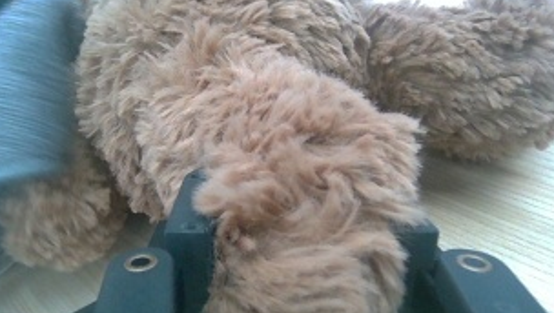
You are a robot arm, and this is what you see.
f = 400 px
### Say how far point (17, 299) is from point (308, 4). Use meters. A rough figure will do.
Around 0.21 m

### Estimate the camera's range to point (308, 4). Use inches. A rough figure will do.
Around 5 in

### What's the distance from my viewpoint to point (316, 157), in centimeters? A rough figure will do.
Around 8 cm

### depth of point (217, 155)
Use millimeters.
Around 87 mm

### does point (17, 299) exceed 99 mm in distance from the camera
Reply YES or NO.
YES

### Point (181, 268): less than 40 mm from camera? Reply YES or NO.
NO

